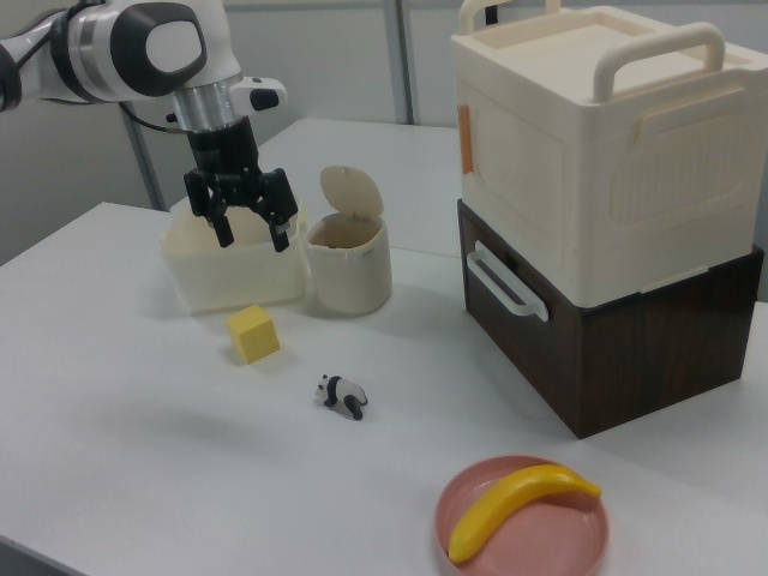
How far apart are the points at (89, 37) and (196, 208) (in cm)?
27.1
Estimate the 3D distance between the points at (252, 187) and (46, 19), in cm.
27.4
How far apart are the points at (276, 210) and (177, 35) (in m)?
0.227
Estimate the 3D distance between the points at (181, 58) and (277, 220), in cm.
22.3
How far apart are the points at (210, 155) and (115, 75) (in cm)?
15.6
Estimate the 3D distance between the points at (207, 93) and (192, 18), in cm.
8.3
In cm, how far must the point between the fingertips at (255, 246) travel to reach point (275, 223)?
7.0
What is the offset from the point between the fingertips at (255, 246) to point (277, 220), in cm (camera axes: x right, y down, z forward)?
3.7, -2.9, -5.4
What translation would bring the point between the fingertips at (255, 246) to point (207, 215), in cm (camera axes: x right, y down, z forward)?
-6.0, -4.0, -0.5
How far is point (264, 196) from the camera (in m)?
0.897
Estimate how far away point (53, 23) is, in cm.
74.0
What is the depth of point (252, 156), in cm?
86.0
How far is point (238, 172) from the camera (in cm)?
86.5
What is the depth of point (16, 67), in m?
0.717
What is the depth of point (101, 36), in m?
0.695
